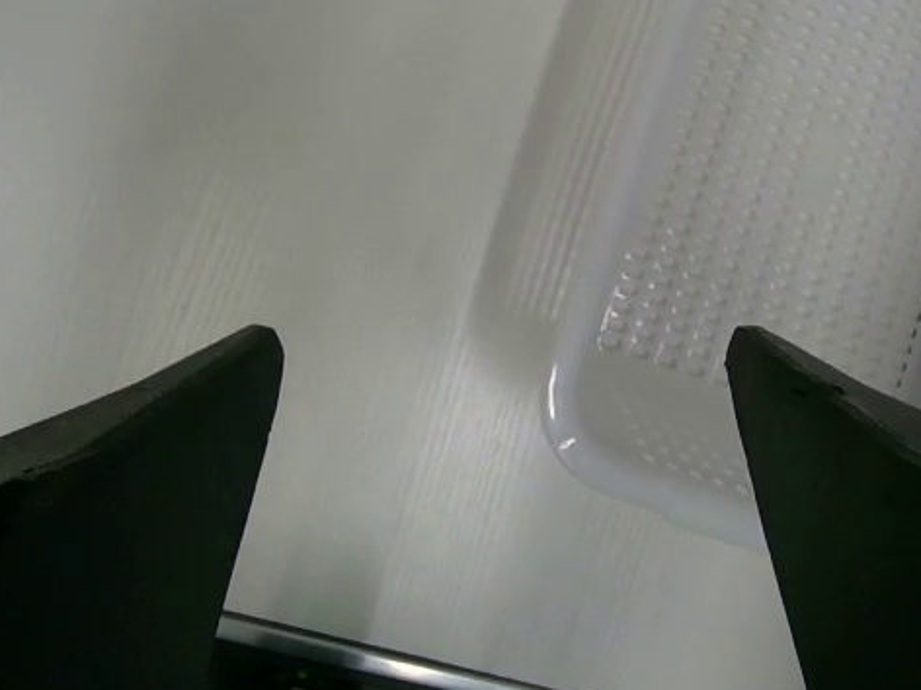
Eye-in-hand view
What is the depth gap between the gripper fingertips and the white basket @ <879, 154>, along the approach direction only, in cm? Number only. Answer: 22.1
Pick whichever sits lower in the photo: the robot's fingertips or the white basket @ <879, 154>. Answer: the robot's fingertips
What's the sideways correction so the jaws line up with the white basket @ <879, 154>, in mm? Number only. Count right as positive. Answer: +200
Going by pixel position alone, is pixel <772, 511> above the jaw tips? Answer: no
